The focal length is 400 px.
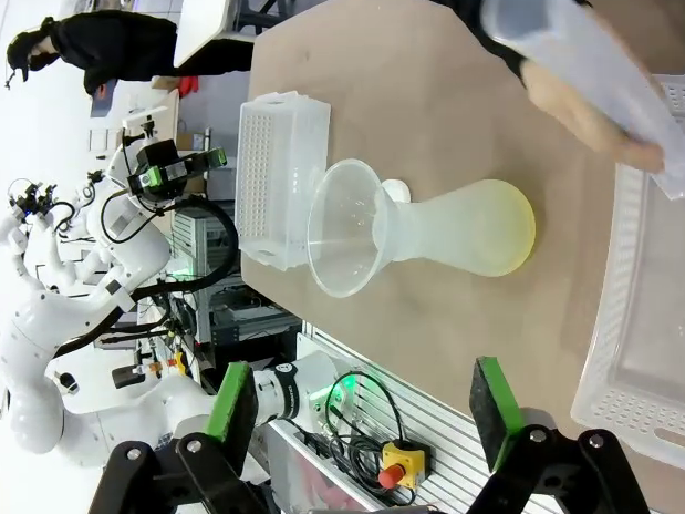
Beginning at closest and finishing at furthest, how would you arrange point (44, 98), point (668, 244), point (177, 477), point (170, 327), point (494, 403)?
point (177, 477), point (494, 403), point (668, 244), point (170, 327), point (44, 98)

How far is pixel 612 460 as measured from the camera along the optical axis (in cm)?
7.4

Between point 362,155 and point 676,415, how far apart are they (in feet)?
1.715

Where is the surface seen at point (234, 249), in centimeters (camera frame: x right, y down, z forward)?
(-20.2, -1.4, 72.8)

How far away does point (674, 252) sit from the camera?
267mm

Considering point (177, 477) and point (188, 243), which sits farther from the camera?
point (188, 243)

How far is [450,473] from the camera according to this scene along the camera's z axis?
65.5 cm

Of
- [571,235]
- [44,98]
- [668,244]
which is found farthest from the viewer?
[44,98]

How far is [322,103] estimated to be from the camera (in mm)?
618

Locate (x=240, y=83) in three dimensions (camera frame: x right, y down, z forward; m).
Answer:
(-0.854, -1.450, 3.064)

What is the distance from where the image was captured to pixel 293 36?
2.327 feet

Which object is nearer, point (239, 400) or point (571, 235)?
point (239, 400)

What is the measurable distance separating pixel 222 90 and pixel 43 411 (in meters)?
3.410

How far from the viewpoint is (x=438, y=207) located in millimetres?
323

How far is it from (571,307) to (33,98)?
4474 mm

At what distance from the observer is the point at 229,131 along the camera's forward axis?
10.620 feet

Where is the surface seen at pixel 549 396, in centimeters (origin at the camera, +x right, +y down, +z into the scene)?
(22.4, 15.0, 37.5)

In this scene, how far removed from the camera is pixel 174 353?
2.057m

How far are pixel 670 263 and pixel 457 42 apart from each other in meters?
0.347

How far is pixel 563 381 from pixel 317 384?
59.2 cm

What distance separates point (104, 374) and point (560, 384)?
445.2cm

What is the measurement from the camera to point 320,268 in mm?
316

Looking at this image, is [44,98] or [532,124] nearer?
[532,124]
